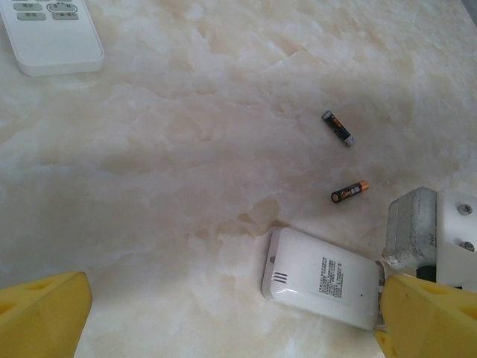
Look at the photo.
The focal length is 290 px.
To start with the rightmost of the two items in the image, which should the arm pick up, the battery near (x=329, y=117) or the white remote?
the battery
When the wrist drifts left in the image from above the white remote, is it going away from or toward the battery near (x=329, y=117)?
away from
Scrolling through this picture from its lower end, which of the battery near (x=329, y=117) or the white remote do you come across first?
the battery
